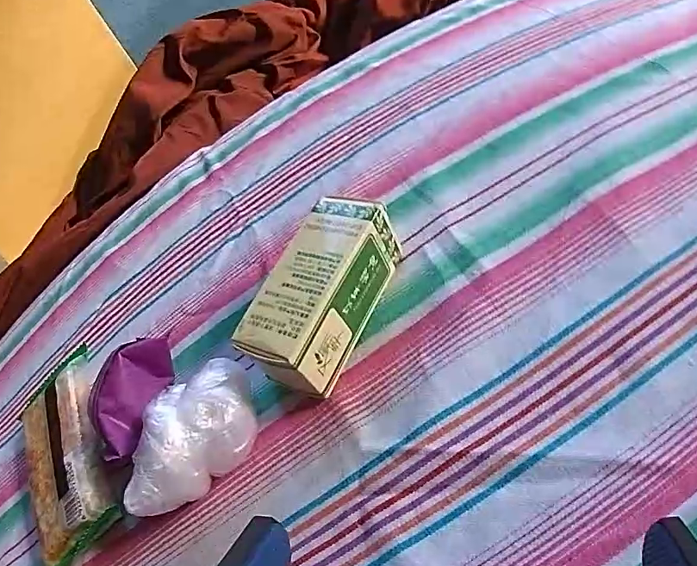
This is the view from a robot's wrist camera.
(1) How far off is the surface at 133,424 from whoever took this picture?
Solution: Maybe 187 millimetres.
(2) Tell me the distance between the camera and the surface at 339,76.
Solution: Depth: 291 millimetres.
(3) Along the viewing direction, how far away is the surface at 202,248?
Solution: Depth: 251 millimetres.
